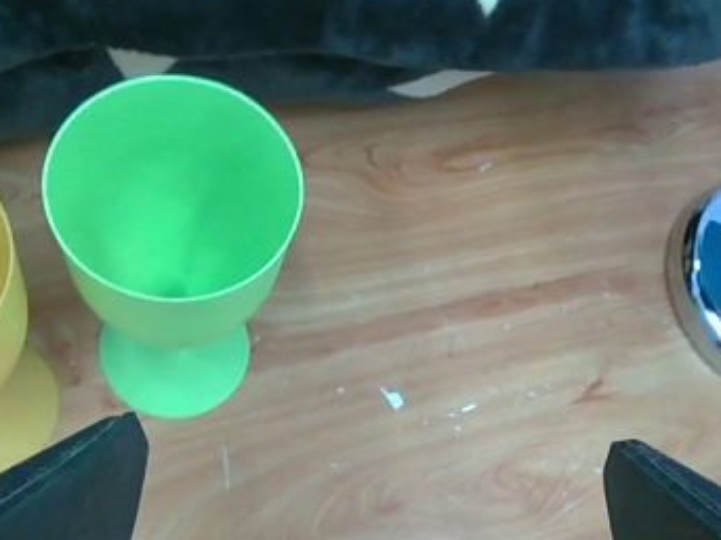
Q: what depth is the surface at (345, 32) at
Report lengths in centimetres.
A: It's 36.9 cm away.
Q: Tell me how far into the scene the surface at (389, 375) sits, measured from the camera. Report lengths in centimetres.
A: Around 43.8 cm.
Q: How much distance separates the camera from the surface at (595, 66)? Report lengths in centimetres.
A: Close to 39.2 cm.
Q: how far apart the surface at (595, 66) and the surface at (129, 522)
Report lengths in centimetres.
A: Best guess: 32.4 cm.
